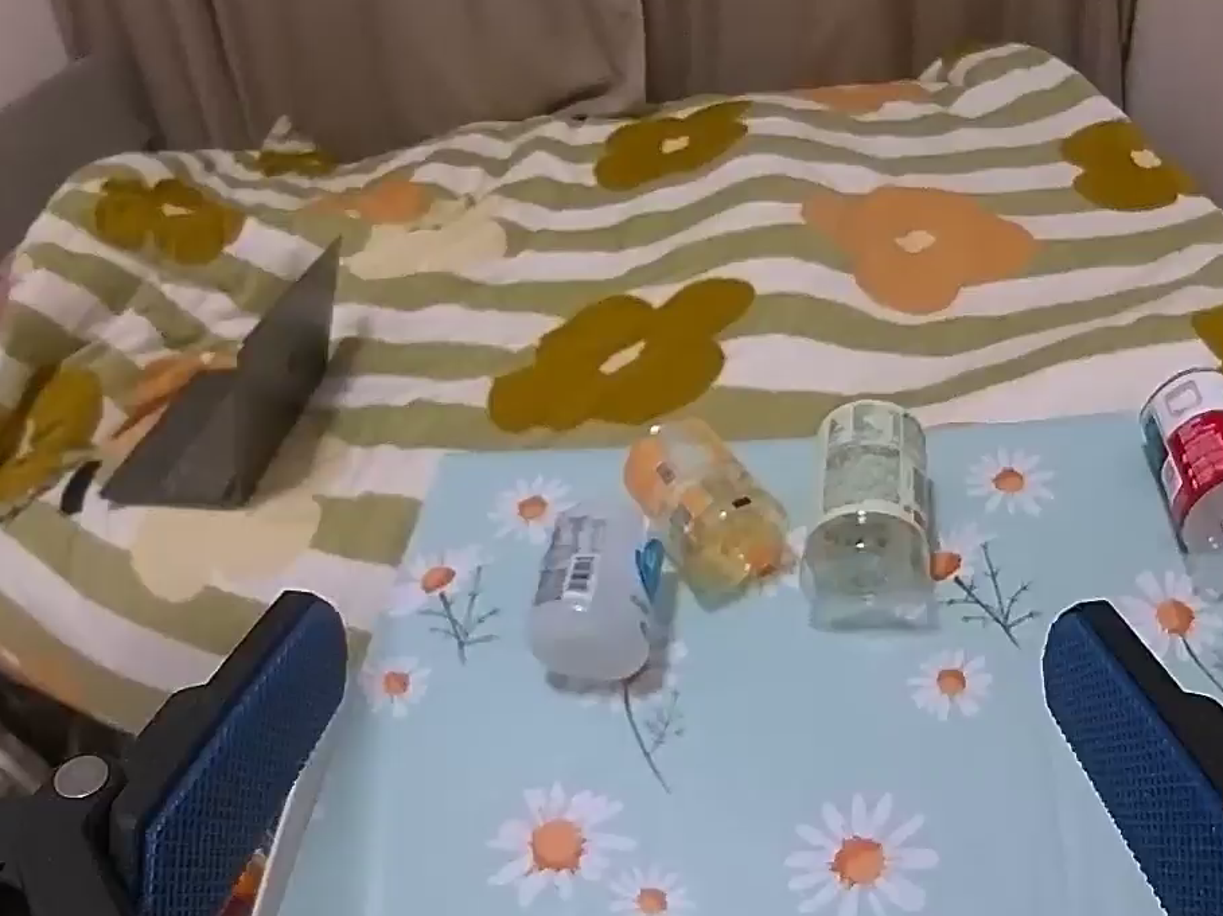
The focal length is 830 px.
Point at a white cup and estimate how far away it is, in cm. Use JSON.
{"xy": [591, 603], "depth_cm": 36.5}
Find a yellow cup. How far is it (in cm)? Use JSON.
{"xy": [713, 510], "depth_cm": 40.1}
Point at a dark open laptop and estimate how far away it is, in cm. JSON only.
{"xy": [246, 402], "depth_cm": 75.5}
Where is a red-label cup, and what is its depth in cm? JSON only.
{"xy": [1216, 491], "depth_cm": 36.6}
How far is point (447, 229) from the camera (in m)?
1.184
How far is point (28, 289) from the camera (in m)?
0.871
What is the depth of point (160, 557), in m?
0.739
